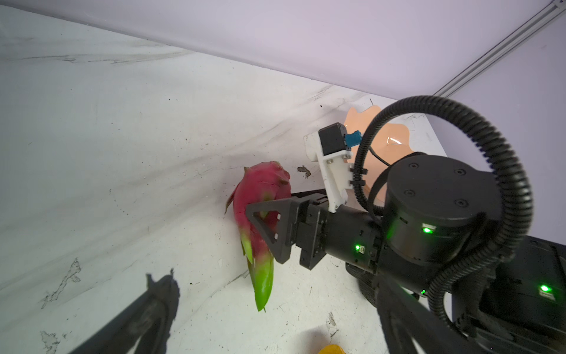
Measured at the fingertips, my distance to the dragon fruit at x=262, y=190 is 17 centimeters.
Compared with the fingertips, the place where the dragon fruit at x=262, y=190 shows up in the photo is higher.
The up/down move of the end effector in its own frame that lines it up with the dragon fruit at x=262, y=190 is 5 centimeters down.
